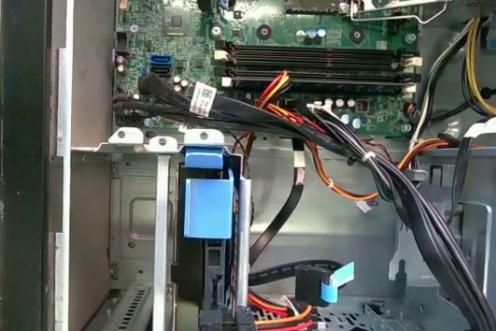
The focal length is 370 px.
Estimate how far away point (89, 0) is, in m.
0.236
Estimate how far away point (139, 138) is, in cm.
16.2
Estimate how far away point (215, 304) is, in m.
0.172
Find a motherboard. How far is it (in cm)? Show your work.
Location: (222, 16)
Edge pixels: (116, 32), (416, 42)
Span in pixels = sqrt((416 - 116)**2 + (42 - 32)**2) = 300 px
Physical span ~ 24.1 cm
Distance from the camera = focal length * physical span / span in pixels = 370 * 24.1 / 300 = 29.7 cm
